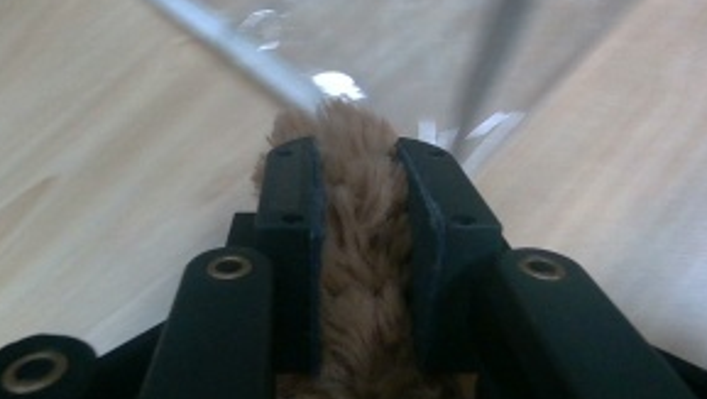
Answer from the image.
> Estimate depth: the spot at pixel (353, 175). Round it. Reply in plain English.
4 inches from the camera.
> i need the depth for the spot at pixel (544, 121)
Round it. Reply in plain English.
I'd say 8 inches.
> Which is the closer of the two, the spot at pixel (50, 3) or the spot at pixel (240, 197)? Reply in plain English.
I'd say the spot at pixel (240, 197).
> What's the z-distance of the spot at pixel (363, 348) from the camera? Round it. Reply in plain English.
Maybe 4 inches.
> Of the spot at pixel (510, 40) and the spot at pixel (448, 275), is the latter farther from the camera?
no
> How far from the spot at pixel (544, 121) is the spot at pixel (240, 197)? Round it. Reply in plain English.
About 4 inches apart.
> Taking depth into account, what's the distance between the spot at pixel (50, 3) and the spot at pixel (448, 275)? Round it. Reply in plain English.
About 9 inches.
